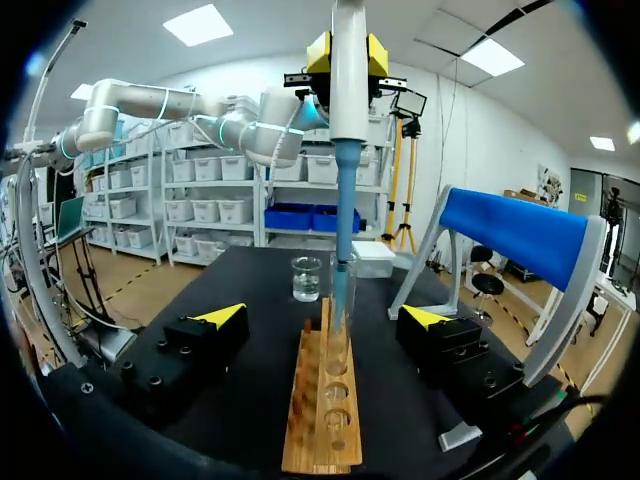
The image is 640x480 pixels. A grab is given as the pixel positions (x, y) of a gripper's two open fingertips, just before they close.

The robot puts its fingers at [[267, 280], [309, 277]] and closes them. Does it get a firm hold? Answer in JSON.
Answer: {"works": false, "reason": "slips"}

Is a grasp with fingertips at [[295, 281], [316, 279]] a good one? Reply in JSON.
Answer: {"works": false, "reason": "too_narrow"}

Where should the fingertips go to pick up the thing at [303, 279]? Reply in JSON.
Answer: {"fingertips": [[285, 281], [326, 279]]}

